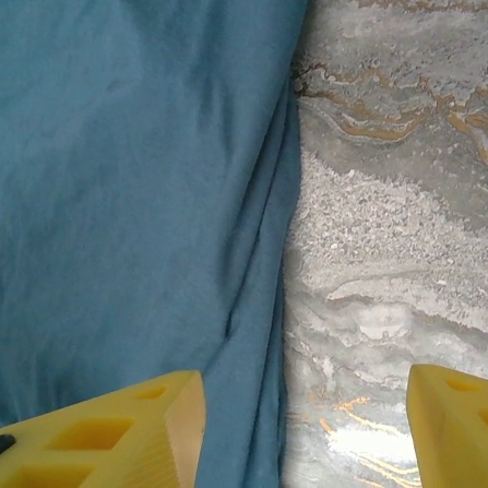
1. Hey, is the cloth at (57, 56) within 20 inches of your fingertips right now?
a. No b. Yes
b.
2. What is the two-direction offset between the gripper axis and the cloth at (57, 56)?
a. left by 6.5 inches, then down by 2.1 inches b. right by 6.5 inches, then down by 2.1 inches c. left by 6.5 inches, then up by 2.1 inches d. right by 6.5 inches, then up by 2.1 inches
c.
